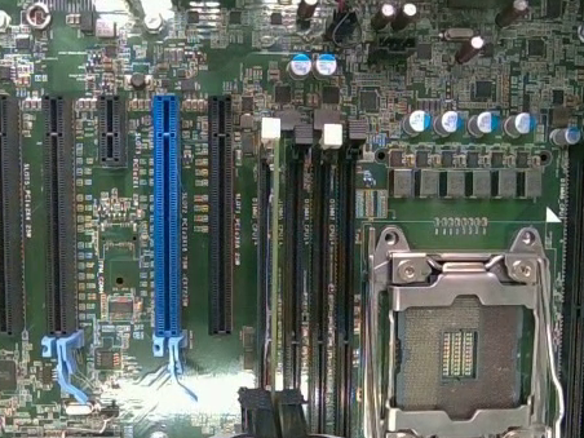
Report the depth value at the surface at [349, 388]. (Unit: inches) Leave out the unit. 8.1
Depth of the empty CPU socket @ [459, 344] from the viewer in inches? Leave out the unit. 8.2
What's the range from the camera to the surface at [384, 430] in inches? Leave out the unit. 8.1
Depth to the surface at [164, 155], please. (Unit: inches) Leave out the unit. 7.5
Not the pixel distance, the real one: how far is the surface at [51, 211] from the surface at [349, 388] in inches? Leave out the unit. 5.4
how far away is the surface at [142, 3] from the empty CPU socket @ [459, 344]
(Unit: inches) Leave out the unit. 7.2
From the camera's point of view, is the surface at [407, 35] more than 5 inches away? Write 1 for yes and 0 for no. 1
